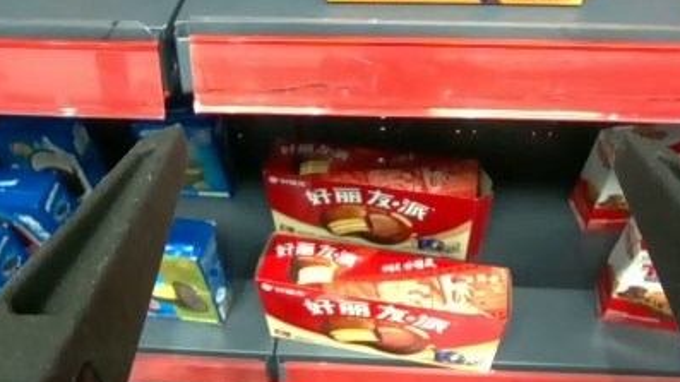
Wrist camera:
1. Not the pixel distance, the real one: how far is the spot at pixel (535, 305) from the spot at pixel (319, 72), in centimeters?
41.1cm
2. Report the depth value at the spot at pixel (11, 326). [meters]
0.075m
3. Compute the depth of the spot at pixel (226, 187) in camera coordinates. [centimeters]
67.5cm
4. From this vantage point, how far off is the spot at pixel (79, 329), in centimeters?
7.7cm
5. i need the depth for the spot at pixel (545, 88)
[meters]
0.278m
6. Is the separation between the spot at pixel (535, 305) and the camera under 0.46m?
No
